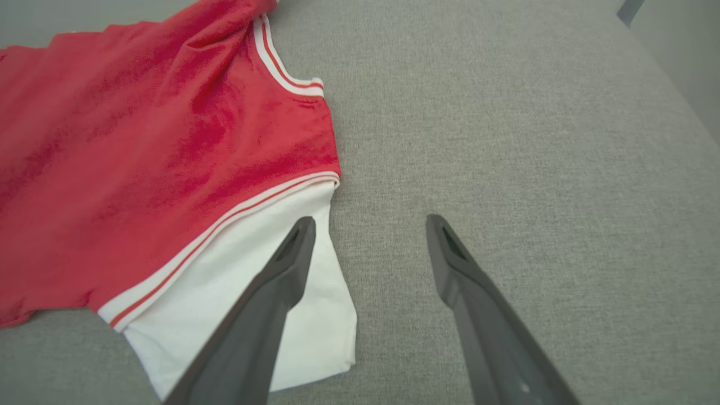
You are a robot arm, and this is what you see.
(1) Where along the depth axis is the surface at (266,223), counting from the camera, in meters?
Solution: About 0.16 m from the camera.
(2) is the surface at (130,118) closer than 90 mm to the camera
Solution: No
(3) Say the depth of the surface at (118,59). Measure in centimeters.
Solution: Roughly 22 cm from the viewpoint.
